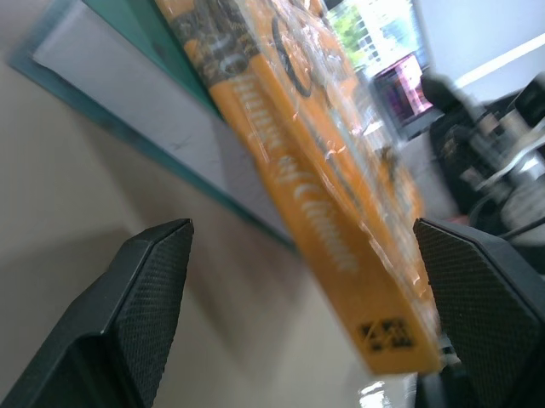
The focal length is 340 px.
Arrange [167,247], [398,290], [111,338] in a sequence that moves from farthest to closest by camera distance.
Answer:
1. [398,290]
2. [167,247]
3. [111,338]

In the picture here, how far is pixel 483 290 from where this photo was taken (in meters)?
0.069

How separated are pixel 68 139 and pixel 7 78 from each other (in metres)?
0.018

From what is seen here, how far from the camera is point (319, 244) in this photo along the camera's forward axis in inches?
4.10

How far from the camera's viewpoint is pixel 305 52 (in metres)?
0.135

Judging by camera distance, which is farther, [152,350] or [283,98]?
[283,98]

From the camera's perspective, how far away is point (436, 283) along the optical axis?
8.9 cm

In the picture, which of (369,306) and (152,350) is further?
(369,306)

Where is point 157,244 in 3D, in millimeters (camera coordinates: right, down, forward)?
(-26, 9, 75)

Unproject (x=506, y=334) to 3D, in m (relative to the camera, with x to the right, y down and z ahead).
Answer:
(0.044, 0.024, 0.063)

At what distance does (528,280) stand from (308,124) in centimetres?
6.8

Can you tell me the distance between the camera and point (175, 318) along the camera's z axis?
8.3 centimetres

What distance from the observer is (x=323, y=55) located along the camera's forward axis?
0.153 metres

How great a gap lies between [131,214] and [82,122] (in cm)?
2.9

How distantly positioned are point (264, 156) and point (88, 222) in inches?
2.06

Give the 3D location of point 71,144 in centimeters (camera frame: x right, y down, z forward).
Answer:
(-5.3, -1.6, 8.8)

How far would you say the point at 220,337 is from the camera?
4.32 inches

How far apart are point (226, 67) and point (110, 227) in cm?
6.2

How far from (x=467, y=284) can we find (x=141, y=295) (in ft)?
0.229

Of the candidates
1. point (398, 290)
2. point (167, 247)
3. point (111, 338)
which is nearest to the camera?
point (111, 338)

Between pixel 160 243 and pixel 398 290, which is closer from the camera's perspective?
pixel 160 243

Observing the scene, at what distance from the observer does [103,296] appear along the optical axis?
62mm

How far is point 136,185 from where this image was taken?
0.331ft
